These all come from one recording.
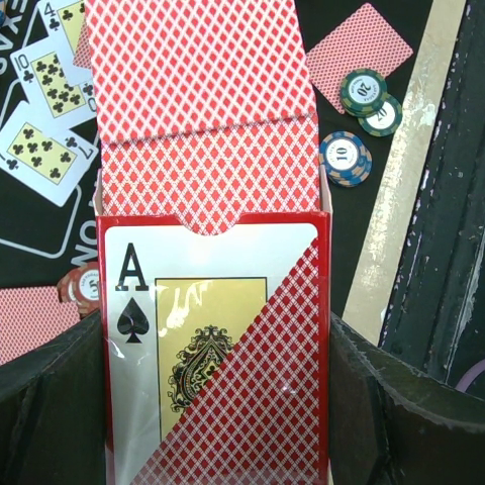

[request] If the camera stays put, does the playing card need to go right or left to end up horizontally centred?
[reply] Right
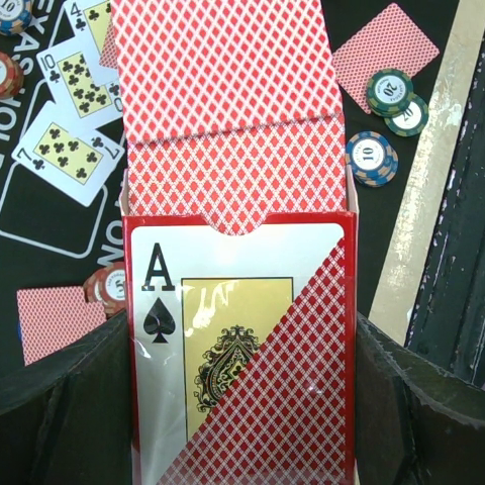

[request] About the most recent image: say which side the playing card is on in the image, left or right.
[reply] Left
